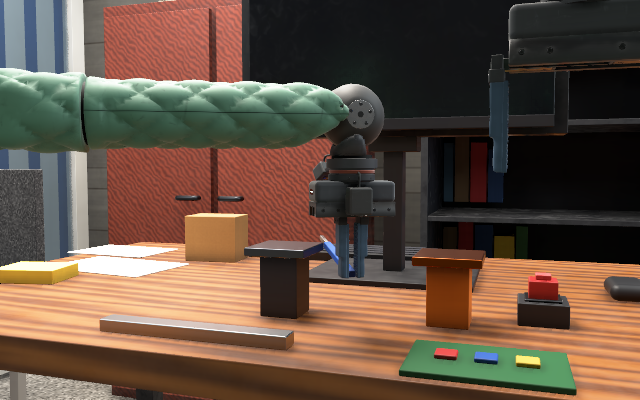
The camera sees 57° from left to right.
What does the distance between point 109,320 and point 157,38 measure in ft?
5.646

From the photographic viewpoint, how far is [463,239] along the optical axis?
230.9 cm

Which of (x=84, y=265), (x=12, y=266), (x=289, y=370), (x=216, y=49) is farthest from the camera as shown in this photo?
(x=216, y=49)

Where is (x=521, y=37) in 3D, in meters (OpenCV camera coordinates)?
(0.158, -0.128, 0.462)

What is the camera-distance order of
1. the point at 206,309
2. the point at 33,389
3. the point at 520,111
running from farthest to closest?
the point at 33,389 > the point at 520,111 > the point at 206,309

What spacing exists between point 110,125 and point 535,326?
634 mm

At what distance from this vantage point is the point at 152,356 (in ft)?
2.397

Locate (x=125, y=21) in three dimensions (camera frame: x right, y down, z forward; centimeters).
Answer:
(-77.4, -71.1, 234.1)

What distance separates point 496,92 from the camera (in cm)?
48.0

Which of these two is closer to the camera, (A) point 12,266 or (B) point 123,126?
(B) point 123,126

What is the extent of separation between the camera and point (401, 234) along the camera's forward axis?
1.211 m

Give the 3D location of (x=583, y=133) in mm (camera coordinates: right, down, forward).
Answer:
(1022, -258, 2282)

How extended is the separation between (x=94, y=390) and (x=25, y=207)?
93.0 centimetres

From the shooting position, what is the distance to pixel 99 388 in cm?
257.4

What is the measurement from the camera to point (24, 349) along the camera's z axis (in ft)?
2.605

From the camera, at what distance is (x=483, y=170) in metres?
2.271

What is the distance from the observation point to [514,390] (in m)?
0.604

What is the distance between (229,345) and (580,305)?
58.8 cm

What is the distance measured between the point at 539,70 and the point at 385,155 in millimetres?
722

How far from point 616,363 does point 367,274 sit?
56.1cm

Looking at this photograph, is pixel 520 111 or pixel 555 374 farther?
pixel 520 111

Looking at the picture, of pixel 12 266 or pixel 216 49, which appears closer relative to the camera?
pixel 12 266

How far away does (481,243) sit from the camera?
7.508ft
